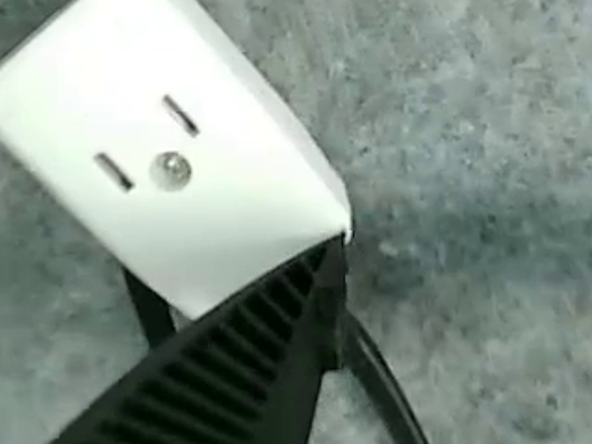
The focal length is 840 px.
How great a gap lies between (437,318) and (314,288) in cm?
3.3

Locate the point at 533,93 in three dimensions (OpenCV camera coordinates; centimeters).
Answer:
(3.7, -2.0, 12.7)

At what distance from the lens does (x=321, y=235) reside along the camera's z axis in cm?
12.9

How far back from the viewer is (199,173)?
12.6 cm

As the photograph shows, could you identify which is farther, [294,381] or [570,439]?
[570,439]

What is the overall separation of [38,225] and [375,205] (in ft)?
0.193

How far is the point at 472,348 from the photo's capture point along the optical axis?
0.145 m

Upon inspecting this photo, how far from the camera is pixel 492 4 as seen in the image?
123mm

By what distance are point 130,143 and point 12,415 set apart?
2.70 inches

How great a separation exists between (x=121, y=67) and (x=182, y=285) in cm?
3.6

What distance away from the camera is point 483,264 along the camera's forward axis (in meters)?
0.139

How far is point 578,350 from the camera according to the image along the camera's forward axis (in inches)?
5.59

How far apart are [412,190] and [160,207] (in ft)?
0.131

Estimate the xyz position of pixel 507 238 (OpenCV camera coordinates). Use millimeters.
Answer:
(35, 3, 137)

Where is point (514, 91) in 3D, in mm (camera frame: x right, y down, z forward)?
(34, -20, 127)

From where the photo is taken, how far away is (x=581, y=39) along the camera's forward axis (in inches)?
4.82

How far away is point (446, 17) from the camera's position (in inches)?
4.91

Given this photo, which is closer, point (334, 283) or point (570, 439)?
point (334, 283)

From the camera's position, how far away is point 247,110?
121 mm

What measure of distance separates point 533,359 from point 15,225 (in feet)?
0.303

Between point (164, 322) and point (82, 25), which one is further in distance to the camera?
point (164, 322)
